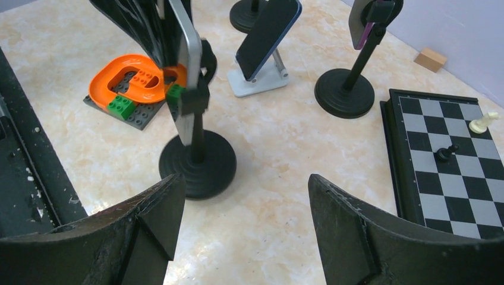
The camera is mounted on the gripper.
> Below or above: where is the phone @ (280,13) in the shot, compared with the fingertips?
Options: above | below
above
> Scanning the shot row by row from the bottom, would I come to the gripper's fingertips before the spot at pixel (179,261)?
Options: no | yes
no
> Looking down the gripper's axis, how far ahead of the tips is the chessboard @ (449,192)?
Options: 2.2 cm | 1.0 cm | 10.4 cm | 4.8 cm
10.4 cm
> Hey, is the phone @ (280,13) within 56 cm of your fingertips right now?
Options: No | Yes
Yes
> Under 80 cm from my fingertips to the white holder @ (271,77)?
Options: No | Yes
Yes
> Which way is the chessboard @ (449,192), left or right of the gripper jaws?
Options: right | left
right
